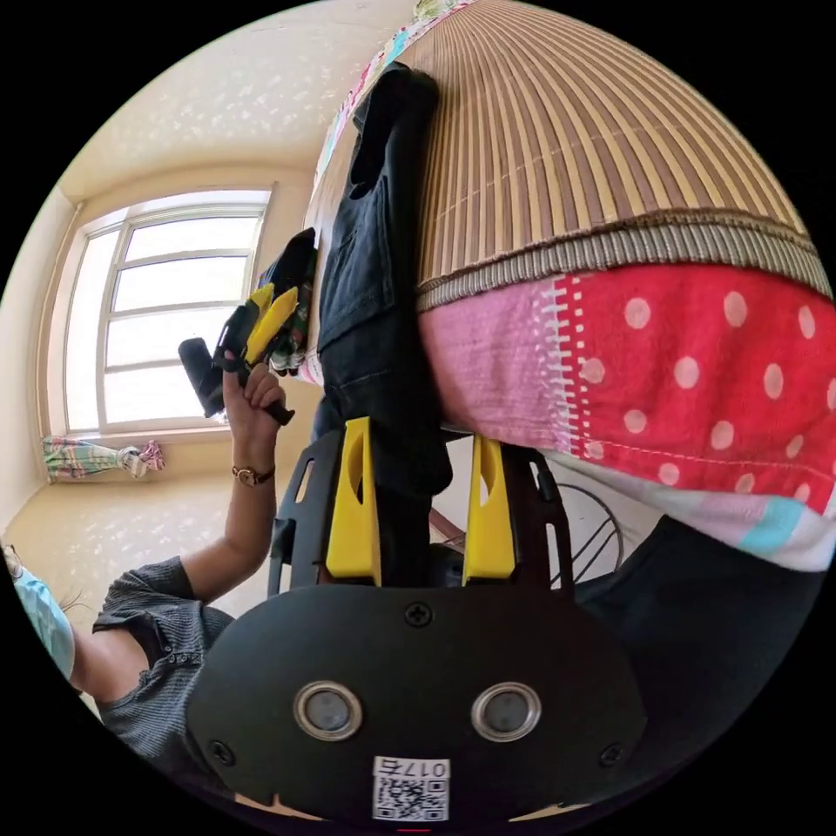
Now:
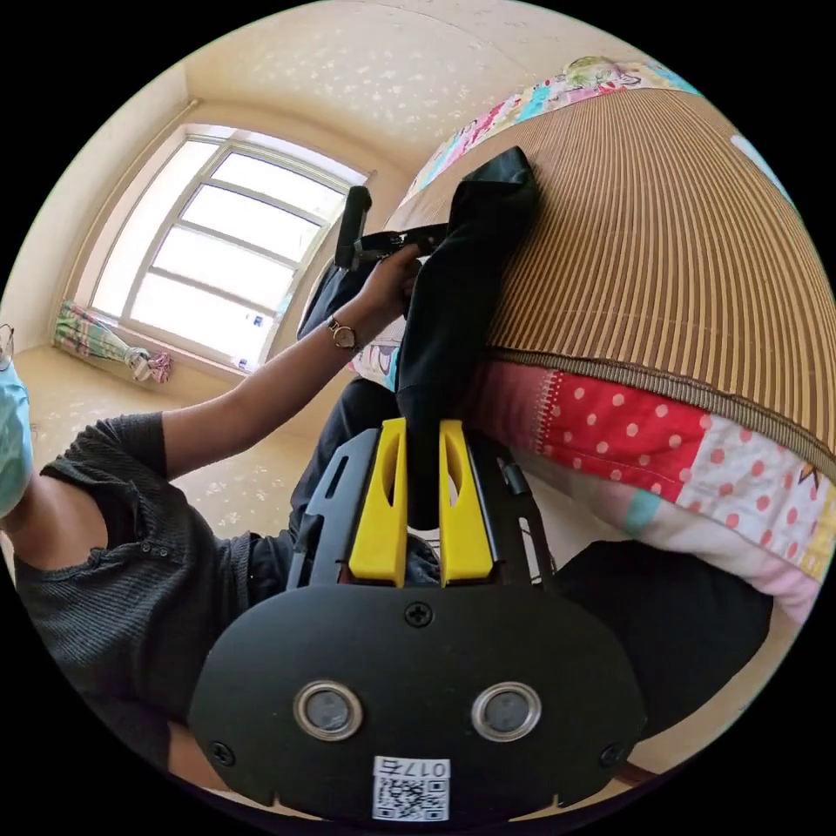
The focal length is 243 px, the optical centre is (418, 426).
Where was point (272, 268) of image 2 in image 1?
[216, 316]
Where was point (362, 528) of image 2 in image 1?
moved
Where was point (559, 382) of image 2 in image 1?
[580, 301]
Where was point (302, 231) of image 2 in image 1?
[231, 268]
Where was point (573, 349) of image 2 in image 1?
[579, 218]
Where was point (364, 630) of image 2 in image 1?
on the gripper
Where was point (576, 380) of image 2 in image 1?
[621, 284]
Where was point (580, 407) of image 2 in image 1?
[652, 346]
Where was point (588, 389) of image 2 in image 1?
[657, 297]
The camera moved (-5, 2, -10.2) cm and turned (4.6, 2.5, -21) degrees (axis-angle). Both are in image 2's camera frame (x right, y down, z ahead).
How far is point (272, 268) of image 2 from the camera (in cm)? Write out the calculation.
Same point in image 1: (216, 316)
Lens distortion: too large to triangulate
Depth by eye ≈ 145.5 cm
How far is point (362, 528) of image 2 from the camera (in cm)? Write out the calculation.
Same point in image 1: it moved, so can't triangulate
Depth by eye ≈ 6.9 cm
